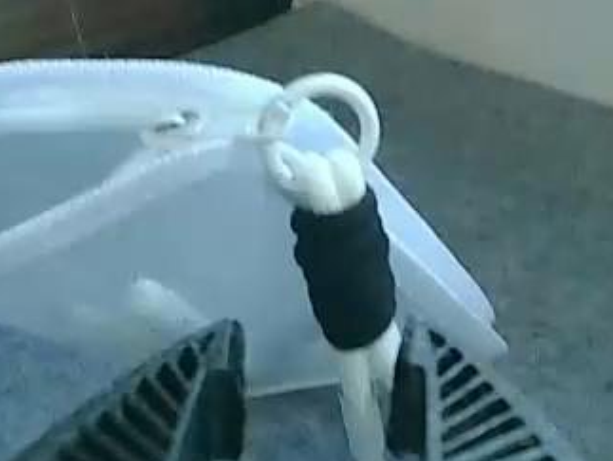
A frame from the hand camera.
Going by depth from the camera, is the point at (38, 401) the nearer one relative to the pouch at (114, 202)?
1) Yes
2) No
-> 2
